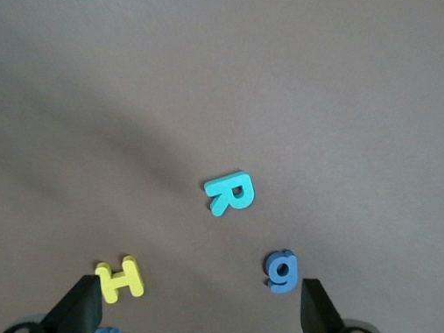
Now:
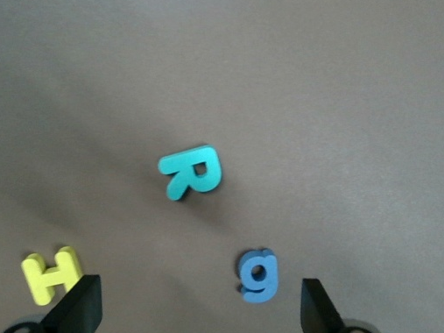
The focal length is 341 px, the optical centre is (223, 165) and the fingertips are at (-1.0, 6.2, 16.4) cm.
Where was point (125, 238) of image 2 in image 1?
[176, 247]
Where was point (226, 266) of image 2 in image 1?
[256, 265]
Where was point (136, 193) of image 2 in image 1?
[185, 210]
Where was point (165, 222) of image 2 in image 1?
[208, 232]
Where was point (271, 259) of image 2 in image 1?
[293, 259]
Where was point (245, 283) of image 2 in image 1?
[271, 278]
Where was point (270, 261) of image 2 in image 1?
[291, 260]
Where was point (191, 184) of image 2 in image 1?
[230, 203]
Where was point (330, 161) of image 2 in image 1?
[337, 180]
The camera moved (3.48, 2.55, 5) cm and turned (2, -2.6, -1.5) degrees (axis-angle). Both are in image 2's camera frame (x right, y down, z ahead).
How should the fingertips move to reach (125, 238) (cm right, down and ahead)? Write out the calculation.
Match in image 1: (176, 247)
Lens distortion: small
Without the rotation = (176, 247) rotated by (-2, 2.6, 1.5) degrees = (189, 258)
Shift in x = 189 - 125 = 64 px
Pixels from centre = 189 - 223 = -34 px
Depth = (focal length * move right - pixels from centre * move ahead) / shift = (341 * 3.48 - (-34) * 5) / 64 = (1186.68 - (-170)) / 64 = 1356.68 / 64 = 21.2 cm
Right of the camera = (x - centre x) * depth / focal length = (125 - 223) * 21.2 / 341 = -6.1 cm
Down from the camera = (y - centre y) * depth / focal length = (238 - 165) * 21.2 / 341 = 4.5 cm
Offset = (right, down, depth) - fingertips = (-6.1, 4.5, 21.2) - (-1.0, 6.2, 16.4) = (-5.1, -1.7, 4.8) cm
Would the fingertips close on that exact spot? no
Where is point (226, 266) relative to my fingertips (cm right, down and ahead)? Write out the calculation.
Match in image 1: (256, 265)
Lens distortion: small
Without the rotation = (256, 265) rotated by (-2, 2.6, 1.5) degrees = (269, 280)
Shift in x = 269 - 226 = 43 px
Pixels from centre = 269 - 223 = 46 px
Depth = (focal length * move right - pixels from centre * move ahead) / shift = (341 * 3.48 - 46 * 5) / 43 = (1186.68 - 230) / 43 = 956.68 / 43 = 22.2 cm
Right of the camera = (x - centre x) * depth / focal length = (226 - 223) * 22.2 / 341 = 0.2 cm
Down from the camera = (y - centre y) * depth / focal length = (266 - 165) * 22.2 / 341 = 6.6 cm
Offset = (right, down, depth) - fingertips = (0.2, 6.6, 22.2) - (-1.0, 6.2, 16.4) = (1.2, 0.4, 5.8) cm
Would the fingertips close on that exact spot? no
